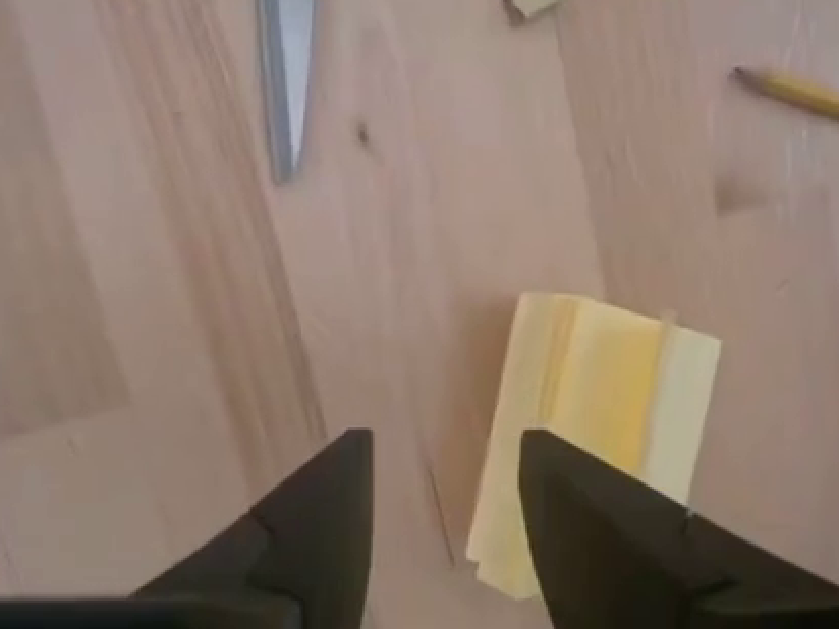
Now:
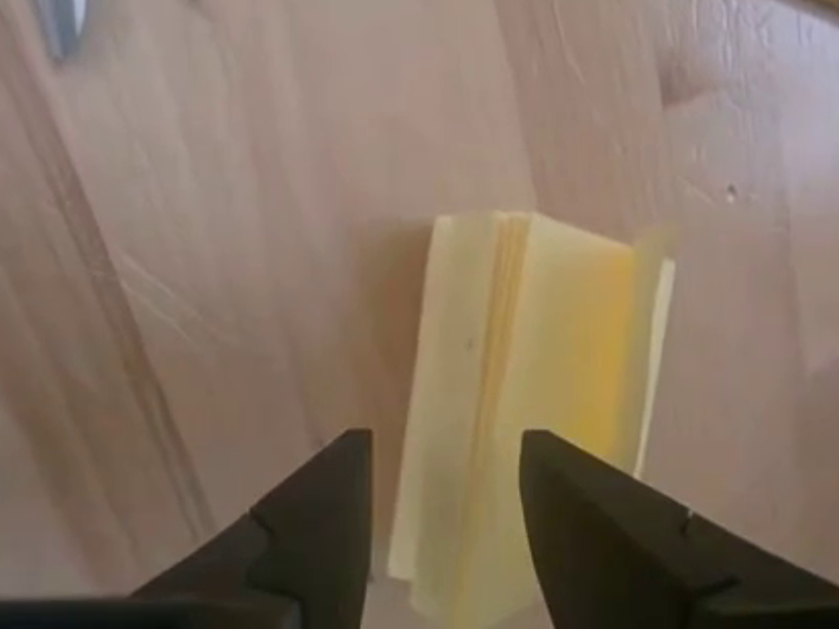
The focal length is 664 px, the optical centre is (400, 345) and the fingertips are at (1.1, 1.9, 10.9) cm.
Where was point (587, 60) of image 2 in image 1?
[652, 181]
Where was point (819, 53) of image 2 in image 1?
out of view
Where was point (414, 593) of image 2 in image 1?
[480, 570]
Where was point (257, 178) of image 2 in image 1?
[396, 262]
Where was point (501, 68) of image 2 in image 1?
[580, 187]
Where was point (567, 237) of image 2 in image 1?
[609, 315]
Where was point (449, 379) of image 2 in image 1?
[523, 414]
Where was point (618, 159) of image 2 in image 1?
[676, 256]
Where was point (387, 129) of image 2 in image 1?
[493, 232]
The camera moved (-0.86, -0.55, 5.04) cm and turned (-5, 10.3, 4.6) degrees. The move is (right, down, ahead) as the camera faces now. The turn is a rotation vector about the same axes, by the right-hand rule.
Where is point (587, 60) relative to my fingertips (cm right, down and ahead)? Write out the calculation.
Same point in image 1: (652, 181)
Lens distortion: small
With the camera's turn undone = (652, 181) rotated by (5, -10.3, -4.6) degrees = (512, 113)
Shift in x = 512 - 587 = -75 px
Pixels from centre = 512 - 400 = 112 px
Depth = (focal length * move right - pixels from centre * move ahead) / shift = (664 * (-0.86) - 112 * 5.04) / (-75) = (-571.04 - 564.48) / (-75) = -1135.52 / (-75) = 15.1 cm
Right of the camera = (x - centre x) * depth / focal length = (587 - 400) * 15.1 / 664 = 4.3 cm
Down from the camera = (y - centre y) * depth / focal length = (60 - 345) * 15.1 / 664 = -6.5 cm
From the fingertips = (right, down, depth) - fingertips = (4.3, -6.5, 15.1) - (1.1, 1.9, 10.9) = (3.2, -8.4, 4.2) cm
Between the fingers? no
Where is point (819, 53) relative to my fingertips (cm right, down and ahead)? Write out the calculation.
Same point in image 1: out of view, so can't triangulate
Depth ≈ 19.3 cm
Right of the camera ≈ 12.4 cm
Down from the camera ≈ -8.6 cm
From the fingertips = (right, down, depth) - fingertips = (12.4, -8.6, 19.3) - (1.1, 1.9, 10.9) = (11.3, -10.5, 8.4) cm
Between the fingers? no
